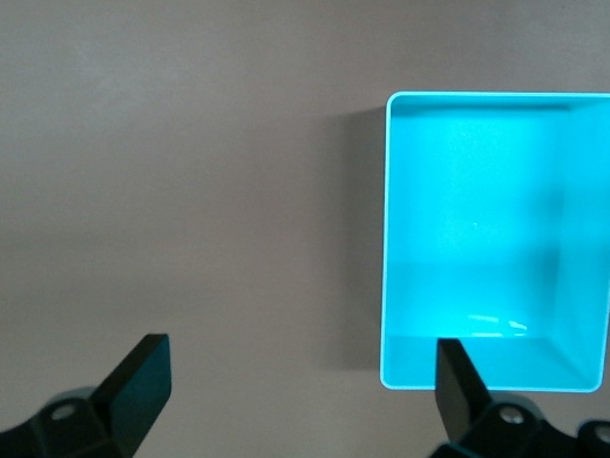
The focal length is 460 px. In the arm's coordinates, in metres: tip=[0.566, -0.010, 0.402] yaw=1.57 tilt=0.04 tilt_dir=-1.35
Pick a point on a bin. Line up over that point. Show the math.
Bin: at (474, 227)
Going straight down, the gripper lands at: (338, 187)
Gap right in the image: about 0.168 m
Gap up in the image: about -0.051 m
Image right, in the arm's axes = (cos(yaw), sin(yaw)) = (cos(1.57), sin(1.57)) = (0.001, 1.000)
Image up, in the arm's axes = (-sin(yaw), cos(yaw)) = (-1.000, 0.001)
Move = gap right * image right + gap up * image up = 0.168 * (0.001, 1.000) + (-0.051) * (-1.000, 0.001) = (0.051, 0.168) m
Target = tip + move = (0.566, -0.010) + (0.051, 0.168) = (0.617, 0.158) m
Length of the move = sqrt(0.051^2 + 0.168^2) = 0.176 m
Lined up to begin with (within 0.02 m)? 0.176 >= 0.02, so no
